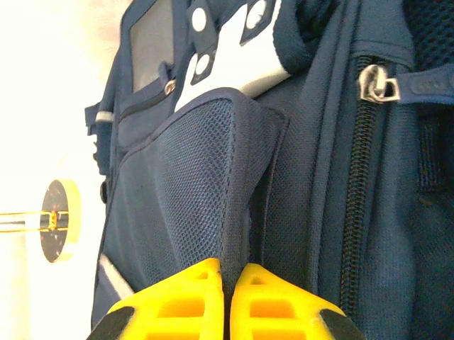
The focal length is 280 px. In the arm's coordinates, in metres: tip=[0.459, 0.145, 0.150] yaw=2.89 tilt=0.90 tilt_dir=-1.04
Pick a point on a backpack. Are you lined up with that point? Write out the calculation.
Backpack: at (274, 134)
Where the gripper would land if lowered straight down: (264, 271)
Gap right in the picture: about 0.007 m
Gap up in the picture: about 0.053 m
Picture right, in the arm's axes = (cos(yaw), sin(yaw)) = (cos(2.89), sin(2.89)) = (-0.969, 0.249)
Picture up, in the arm's axes = (-sin(yaw), cos(yaw)) = (-0.249, -0.969)
Move = gap right * picture right + gap up * picture up = 0.007 * (-0.969, 0.249) + 0.053 * (-0.249, -0.969) = (-0.020, -0.050) m
Target = tip + move = (0.459, 0.145) + (-0.020, -0.050) = (0.439, 0.095) m
Distance to move = sqrt((-0.020)^2 + (-0.050)^2) = 0.054 m
Lined up (within 0.02 m)? 0.054 >= 0.02, so no
